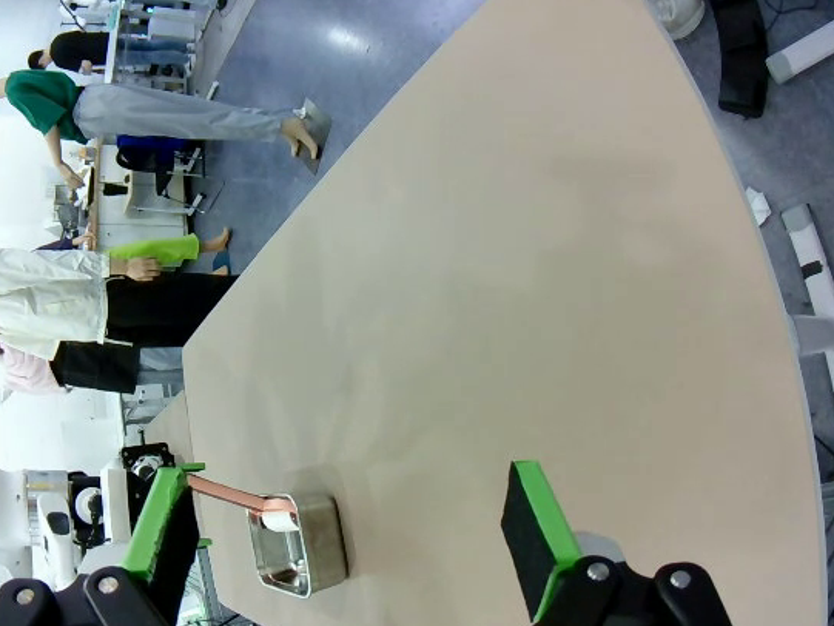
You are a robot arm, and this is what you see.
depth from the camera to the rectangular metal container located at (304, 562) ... 58.8 centimeters.
